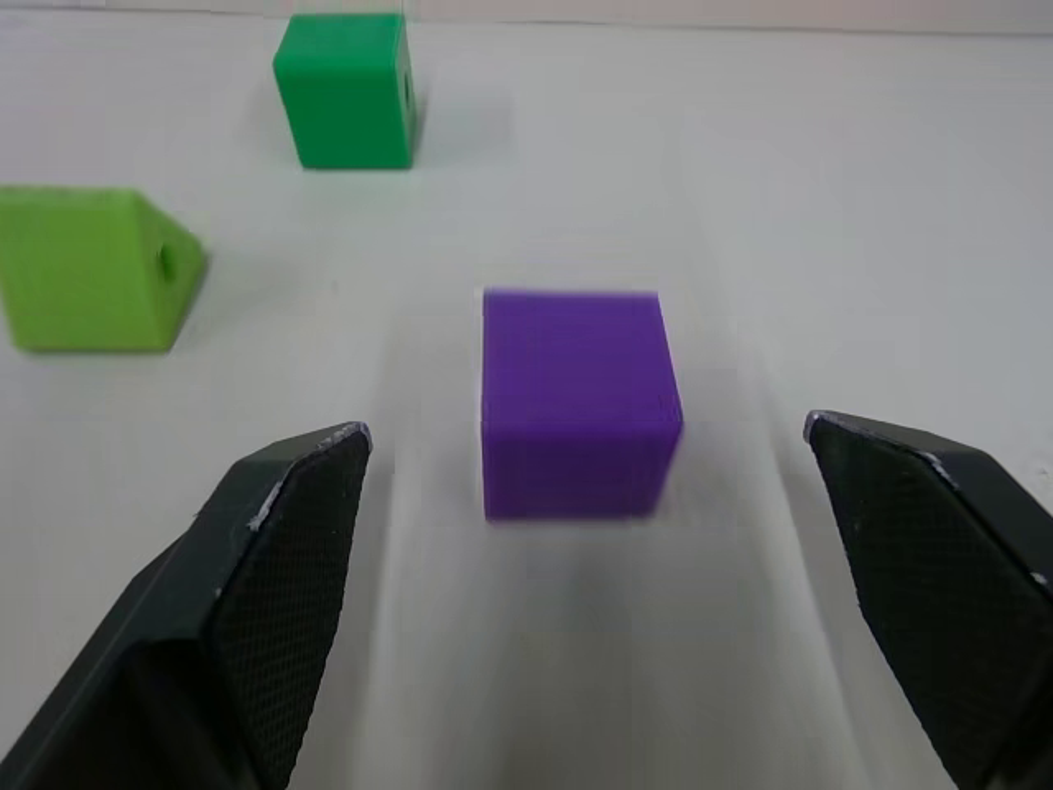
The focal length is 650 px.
What gripper opening do I need for the loose purple block?
A: 28 mm B: 13 mm C: 6 mm
A: 28 mm
How far off is the loose purple block from whoever took this picture?
A: 140 mm B: 90 mm C: 217 mm
B: 90 mm
